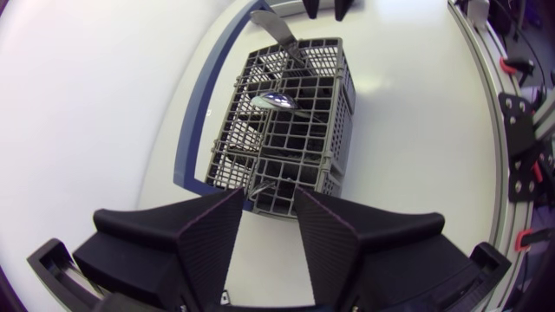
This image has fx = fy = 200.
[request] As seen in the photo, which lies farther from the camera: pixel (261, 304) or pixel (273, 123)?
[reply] Measured from the camera, the farther of pixel (261, 304) and pixel (273, 123) is pixel (261, 304).
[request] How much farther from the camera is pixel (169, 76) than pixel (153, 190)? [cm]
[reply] The difference in camera distance, pixel (169, 76) minus pixel (153, 190), is 13.8 centimetres.
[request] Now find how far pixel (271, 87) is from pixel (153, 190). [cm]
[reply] Measured point to point, pixel (153, 190) and pixel (271, 87) are 50.8 centimetres apart.
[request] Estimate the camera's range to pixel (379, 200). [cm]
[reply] The distance between the lens and pixel (379, 200) is 23.2 centimetres.
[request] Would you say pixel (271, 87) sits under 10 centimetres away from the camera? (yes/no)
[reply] No
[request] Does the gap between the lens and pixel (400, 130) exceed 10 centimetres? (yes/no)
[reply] Yes
